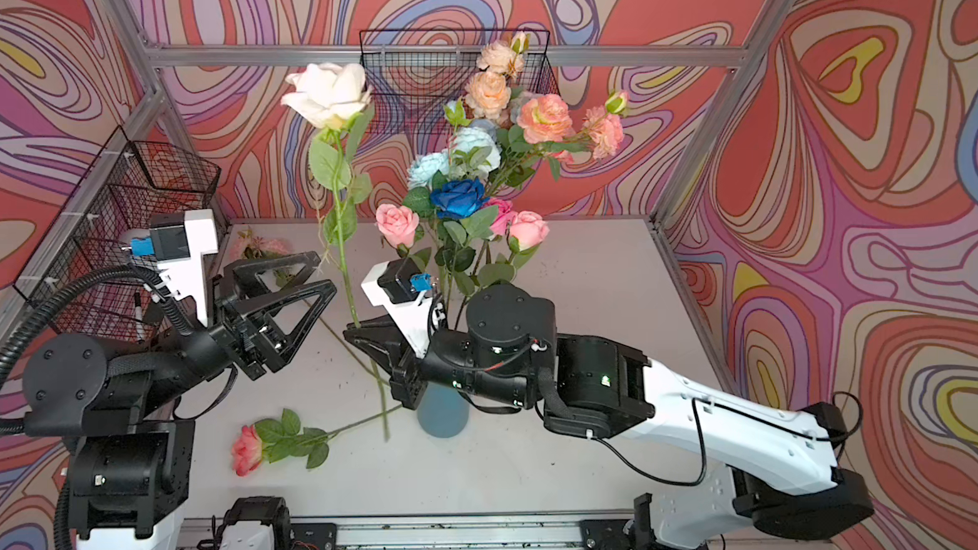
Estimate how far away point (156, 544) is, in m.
0.36
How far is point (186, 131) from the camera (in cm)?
104.4
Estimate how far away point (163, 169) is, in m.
0.99
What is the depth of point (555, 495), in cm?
79.8
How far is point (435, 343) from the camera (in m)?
0.44
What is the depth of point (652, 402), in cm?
38.8
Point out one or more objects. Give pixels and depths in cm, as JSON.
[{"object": "pale blue white spray stem", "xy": [471, 150], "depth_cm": 63.6}, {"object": "blue artificial rose", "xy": [465, 211], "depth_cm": 58.8}, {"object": "large peach double rose stem", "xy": [545, 127], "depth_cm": 67.1}, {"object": "cream peach rose stem", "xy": [488, 91], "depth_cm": 72.3}]
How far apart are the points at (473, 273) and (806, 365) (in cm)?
63.0
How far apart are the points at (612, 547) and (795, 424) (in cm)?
46.2
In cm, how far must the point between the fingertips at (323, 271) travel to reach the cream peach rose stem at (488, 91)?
44.9
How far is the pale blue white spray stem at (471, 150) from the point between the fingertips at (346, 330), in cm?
30.5
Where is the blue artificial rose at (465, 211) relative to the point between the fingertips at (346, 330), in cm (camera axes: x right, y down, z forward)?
13.8, -14.1, 8.2
